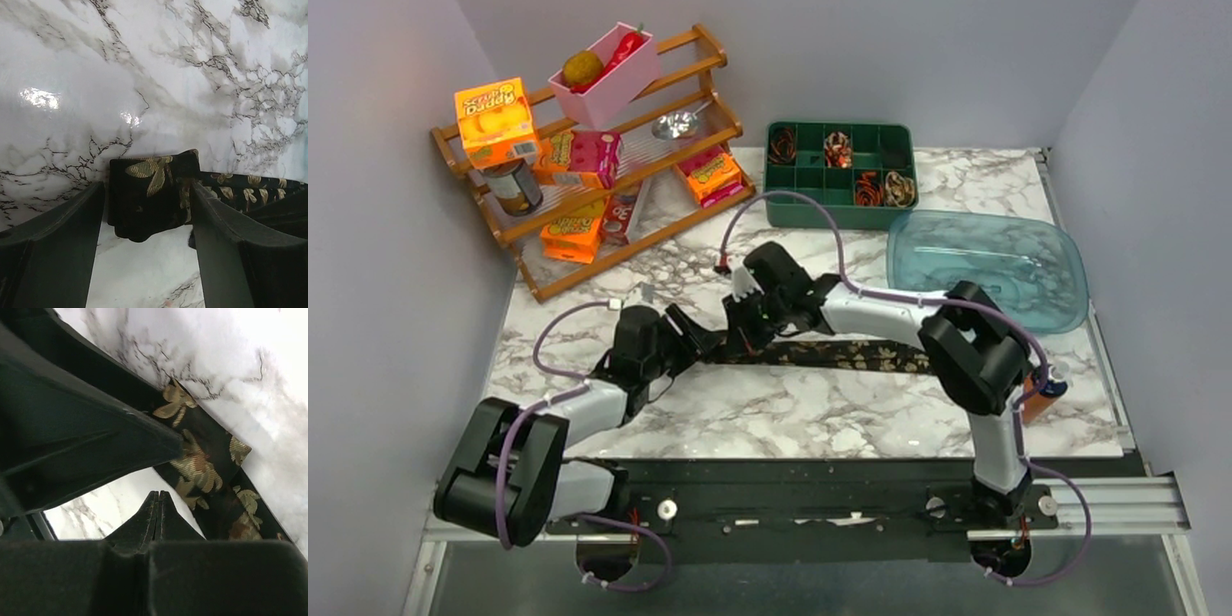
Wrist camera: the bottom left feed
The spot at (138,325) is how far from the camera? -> 0.179 m.
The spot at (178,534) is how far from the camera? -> 0.083 m.
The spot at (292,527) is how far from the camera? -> 0.145 m.
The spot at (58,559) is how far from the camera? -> 0.033 m.
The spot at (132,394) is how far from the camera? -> 0.165 m.
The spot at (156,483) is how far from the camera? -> 0.194 m.
